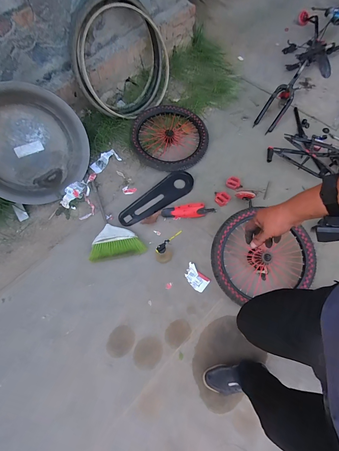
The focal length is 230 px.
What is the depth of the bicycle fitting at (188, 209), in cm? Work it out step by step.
Edge pixels: (160, 214), (215, 209)
Real size ≈ 30.7 cm
Apparent size = √((215 - 160)² + (214 - 209)²) = 55 px
Depth = focal length · real size / apparent size = 230 · 30.7 / 55 = 128.4 cm
